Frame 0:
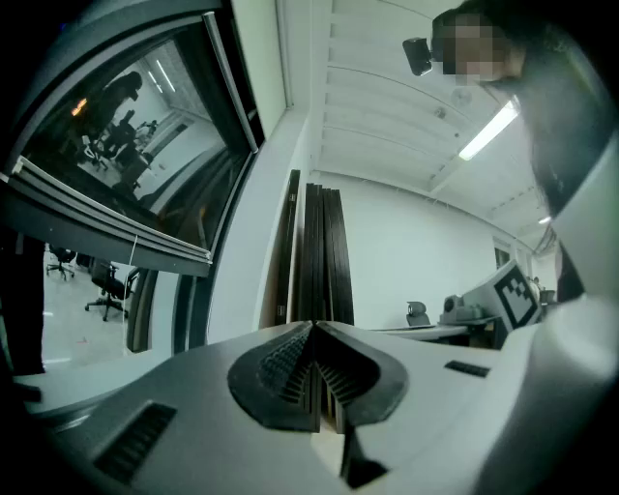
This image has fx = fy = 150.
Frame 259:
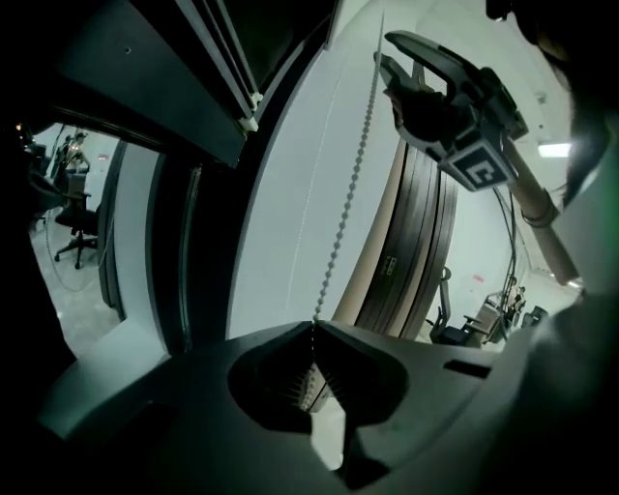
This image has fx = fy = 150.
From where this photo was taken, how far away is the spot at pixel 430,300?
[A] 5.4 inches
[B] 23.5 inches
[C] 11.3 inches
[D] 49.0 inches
[B] 23.5 inches
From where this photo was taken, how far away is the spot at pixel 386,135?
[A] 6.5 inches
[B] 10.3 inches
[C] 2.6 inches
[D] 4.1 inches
[B] 10.3 inches
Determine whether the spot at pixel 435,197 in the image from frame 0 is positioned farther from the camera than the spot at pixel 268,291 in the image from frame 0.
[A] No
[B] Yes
[B] Yes
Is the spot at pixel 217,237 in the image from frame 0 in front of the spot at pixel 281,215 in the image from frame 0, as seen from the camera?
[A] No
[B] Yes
[B] Yes
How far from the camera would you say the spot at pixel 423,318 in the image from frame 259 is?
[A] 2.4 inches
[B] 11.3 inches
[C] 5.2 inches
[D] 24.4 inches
[D] 24.4 inches
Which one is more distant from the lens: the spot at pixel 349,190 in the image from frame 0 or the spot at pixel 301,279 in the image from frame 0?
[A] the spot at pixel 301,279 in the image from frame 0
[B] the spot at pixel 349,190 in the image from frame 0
[B] the spot at pixel 349,190 in the image from frame 0
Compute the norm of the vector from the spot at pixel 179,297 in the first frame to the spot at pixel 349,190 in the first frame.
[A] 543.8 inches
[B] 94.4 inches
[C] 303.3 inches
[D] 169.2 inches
[B] 94.4 inches
